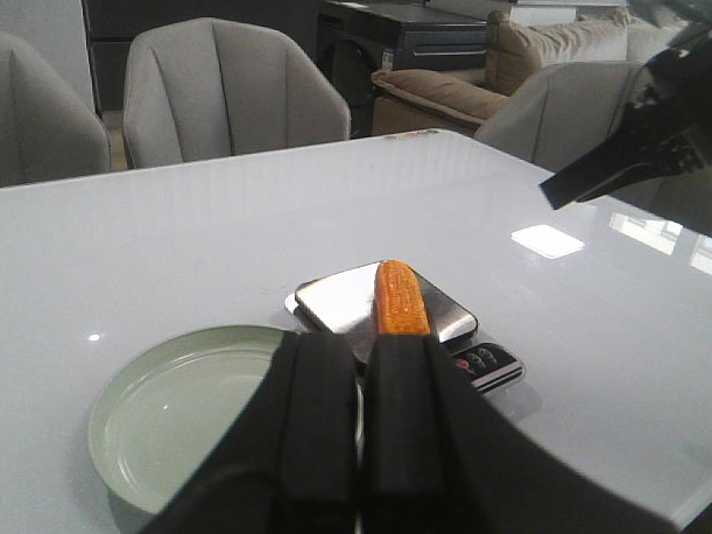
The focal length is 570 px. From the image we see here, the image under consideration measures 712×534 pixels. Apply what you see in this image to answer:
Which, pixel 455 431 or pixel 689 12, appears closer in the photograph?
pixel 455 431

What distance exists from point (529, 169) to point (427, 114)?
0.909 meters

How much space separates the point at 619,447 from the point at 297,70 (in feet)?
3.352

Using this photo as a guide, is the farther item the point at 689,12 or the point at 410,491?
the point at 689,12

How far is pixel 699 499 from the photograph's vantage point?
0.435 metres

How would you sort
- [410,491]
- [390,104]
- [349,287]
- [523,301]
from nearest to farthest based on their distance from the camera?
[410,491]
[349,287]
[523,301]
[390,104]

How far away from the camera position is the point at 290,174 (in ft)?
3.012

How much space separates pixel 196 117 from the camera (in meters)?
1.197

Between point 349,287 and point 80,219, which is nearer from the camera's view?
point 349,287

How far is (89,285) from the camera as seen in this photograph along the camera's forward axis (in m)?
0.612

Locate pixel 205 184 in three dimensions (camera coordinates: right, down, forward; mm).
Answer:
(-225, -123, 856)

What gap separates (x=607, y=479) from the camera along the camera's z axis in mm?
444

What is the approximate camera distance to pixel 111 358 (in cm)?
51.4

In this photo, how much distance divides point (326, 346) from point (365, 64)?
2246 mm

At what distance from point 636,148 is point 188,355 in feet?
1.253

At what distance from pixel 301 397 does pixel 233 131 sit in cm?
124.2

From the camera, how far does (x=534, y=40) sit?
2034 millimetres

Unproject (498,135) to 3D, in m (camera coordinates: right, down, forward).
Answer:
(0.288, -0.266, 1.146)

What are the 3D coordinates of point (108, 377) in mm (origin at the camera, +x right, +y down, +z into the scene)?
(-209, 93, 495)

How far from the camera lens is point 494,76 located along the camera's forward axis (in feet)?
6.917

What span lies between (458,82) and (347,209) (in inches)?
46.98

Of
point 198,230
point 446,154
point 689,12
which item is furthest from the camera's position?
point 446,154

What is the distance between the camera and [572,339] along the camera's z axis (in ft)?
1.941
